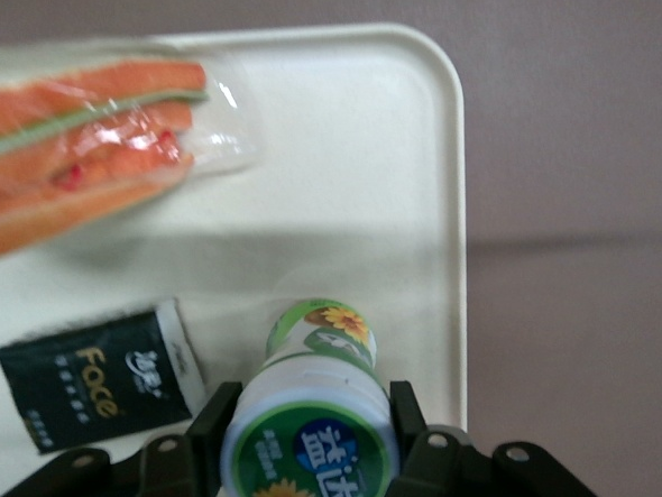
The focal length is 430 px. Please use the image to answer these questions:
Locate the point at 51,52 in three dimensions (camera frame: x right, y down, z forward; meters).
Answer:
(-0.113, -0.080, 0.178)

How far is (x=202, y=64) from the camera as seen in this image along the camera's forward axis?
19.1cm

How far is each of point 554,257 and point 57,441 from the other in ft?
0.811

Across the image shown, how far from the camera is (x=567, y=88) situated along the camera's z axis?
196 mm

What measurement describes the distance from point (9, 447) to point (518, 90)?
310 mm

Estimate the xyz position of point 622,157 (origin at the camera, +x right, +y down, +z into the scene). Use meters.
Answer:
(0.140, -0.044, 0.201)

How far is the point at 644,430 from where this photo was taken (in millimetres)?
227

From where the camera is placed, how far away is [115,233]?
20.7 centimetres

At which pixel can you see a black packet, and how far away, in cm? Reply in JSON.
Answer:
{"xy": [99, 375], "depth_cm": 18.8}

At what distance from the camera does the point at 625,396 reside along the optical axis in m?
0.224

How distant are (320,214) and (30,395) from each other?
14.9cm

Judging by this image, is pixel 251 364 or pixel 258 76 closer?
pixel 258 76

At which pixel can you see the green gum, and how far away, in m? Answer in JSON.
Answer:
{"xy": [314, 360], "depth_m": 0.134}

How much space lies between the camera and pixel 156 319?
7.33 inches

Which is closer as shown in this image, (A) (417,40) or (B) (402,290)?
(A) (417,40)

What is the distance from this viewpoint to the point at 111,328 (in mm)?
187

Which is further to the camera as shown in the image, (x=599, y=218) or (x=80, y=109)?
(x=599, y=218)

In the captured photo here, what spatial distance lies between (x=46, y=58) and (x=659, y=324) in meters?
0.291

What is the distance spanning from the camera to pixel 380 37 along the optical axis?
0.624 feet

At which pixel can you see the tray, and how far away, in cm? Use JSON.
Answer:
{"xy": [354, 148], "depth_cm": 20.0}
